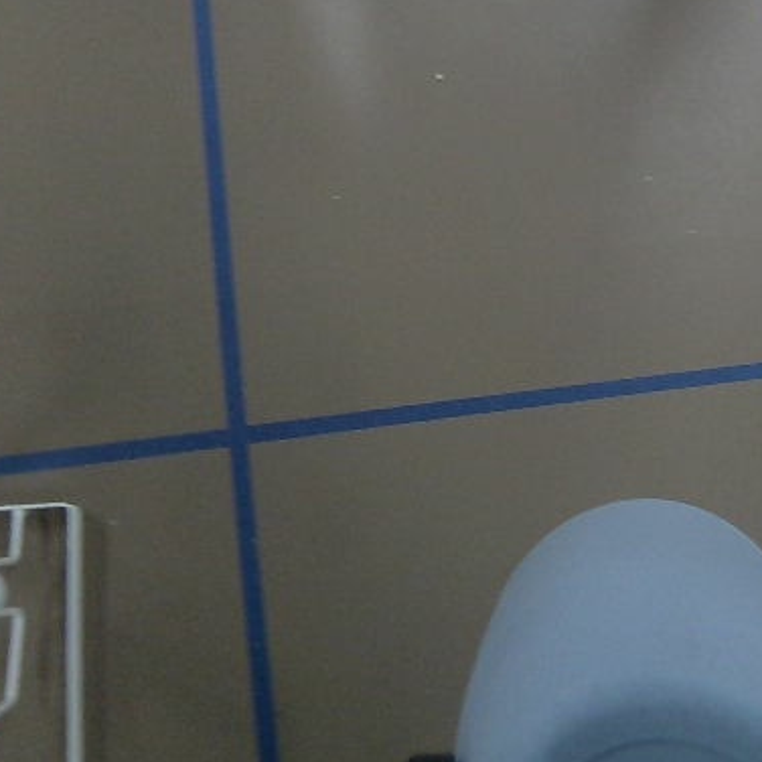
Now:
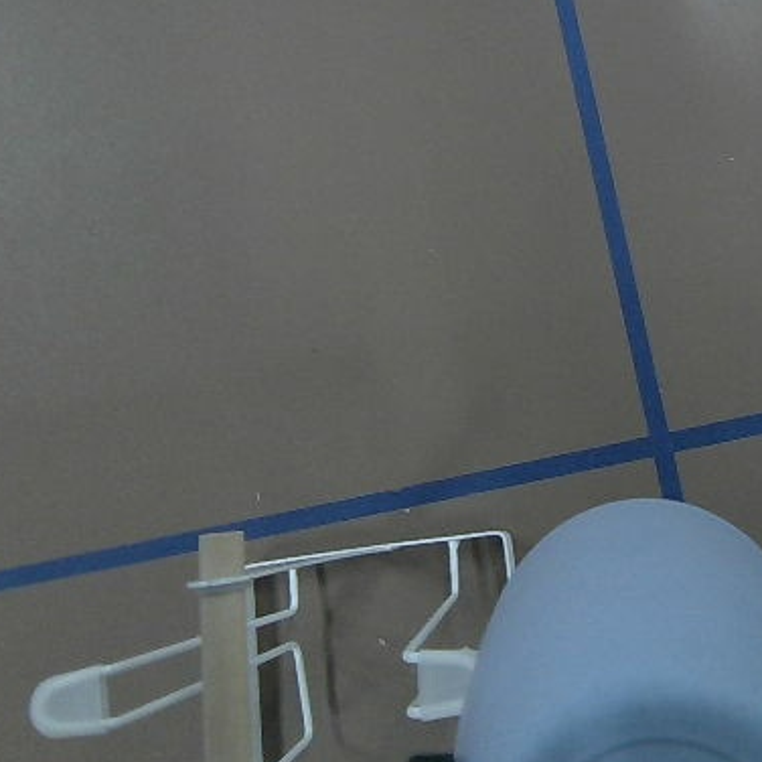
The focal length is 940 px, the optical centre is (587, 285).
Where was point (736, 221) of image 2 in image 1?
[333, 250]
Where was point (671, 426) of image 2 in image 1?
[249, 421]
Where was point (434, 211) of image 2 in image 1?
[51, 208]
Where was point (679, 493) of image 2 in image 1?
[249, 480]
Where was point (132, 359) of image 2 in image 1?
out of view
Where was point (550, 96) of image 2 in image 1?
[181, 120]
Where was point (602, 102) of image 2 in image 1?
[229, 133]
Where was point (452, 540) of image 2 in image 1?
[18, 509]
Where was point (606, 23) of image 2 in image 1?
[244, 66]
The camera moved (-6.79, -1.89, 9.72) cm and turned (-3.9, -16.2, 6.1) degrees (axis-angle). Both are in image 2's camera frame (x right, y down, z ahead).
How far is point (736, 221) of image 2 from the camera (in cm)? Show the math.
Match in image 1: (333, 250)
Lens distortion: small
Corrected for the turn = (333, 250) rotated by (3.9, 16.2, -6.1) degrees = (598, 200)
Parallax in x = 598 - 736 = -138 px
Pixels from centre = 598 - 587 = 11 px
Depth = (focal length · move right - pixels from centre · move ahead) / parallax = (940 · (-6.79) - 11 · 9.72) / (-138) = (-6382.6 - 106.92) / (-138) = -6489.52 / (-138) = 47.0 cm
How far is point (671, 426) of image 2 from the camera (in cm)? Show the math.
Match in image 1: (249, 421)
Lens distortion: small
Corrected for the turn = (249, 421) rotated by (3.9, 16.2, -6.1) degrees = (541, 369)
Parallax in x = 541 - 671 = -130 px
Pixels from centre = 541 - 587 = -46 px
Depth = (focal length · move right - pixels from centre · move ahead) / parallax = (940 · (-6.79) - (-46) · 9.72) / (-130) = (-6382.6 - (-447.12)) / (-130) = -5935.48 / (-130) = 45.7 cm
